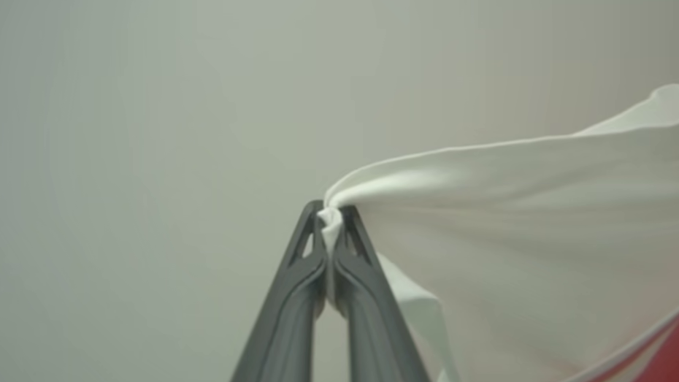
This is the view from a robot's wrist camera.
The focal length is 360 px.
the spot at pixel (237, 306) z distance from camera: 32.5cm
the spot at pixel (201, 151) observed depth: 35.6cm
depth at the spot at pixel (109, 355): 36.5cm
